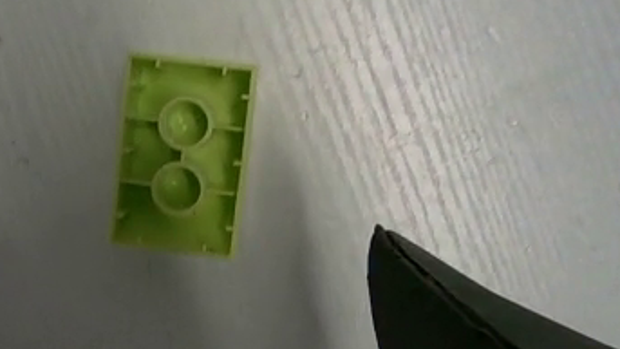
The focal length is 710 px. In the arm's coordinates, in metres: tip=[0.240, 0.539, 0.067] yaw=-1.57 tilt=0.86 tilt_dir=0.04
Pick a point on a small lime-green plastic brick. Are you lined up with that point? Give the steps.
Small lime-green plastic brick: at (188, 111)
Going straight down, the gripper lands at: (185, 231)
Gap right in the picture ≈ 0.000 m
Gap up in the picture ≈ 0.030 m
Picture right, in the arm's axes = (cos(yaw), sin(yaw)) = (cos(-1.57), sin(-1.57)) = (0.001, -1.000)
Picture up, in the arm's axes = (-sin(yaw), cos(yaw)) = (1.000, 0.001)
Move = gap right * picture right + gap up * picture up = 0.000 * (0.001, -1.000) + 0.030 * (1.000, 0.001) = (0.030, 0.000) m
New position = tip + move = (0.240, 0.539) + (0.030, 0.000) = (0.270, 0.539) m
Length of the move = sqrt(0.030^2 + 0.000^2) = 0.030 m
Lined up (within 0.02 m)? 0.030 >= 0.02, so no
